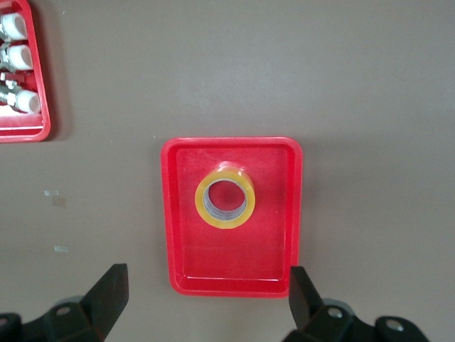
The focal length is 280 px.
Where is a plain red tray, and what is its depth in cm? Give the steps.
Pixel: (245, 260)
Endpoints: (232, 137), (232, 296)
Size in the image = 296 - 137 = 159 px
Physical size ≈ 32.7 cm
Depth = focal length · physical size / size in the image = 280 · 32.7 / 159 = 57.6 cm
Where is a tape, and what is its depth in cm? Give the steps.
Pixel: (222, 219)
Endpoints: (200, 215), (251, 181)
Size in the image = √((251 - 200)² + (215 - 181)²) = 61 px
Physical size ≈ 11.5 cm
Depth = focal length · physical size / size in the image = 280 · 11.5 / 61 = 52.8 cm
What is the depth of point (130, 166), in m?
0.561
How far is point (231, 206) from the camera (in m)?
0.562
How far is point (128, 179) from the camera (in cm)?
56.7
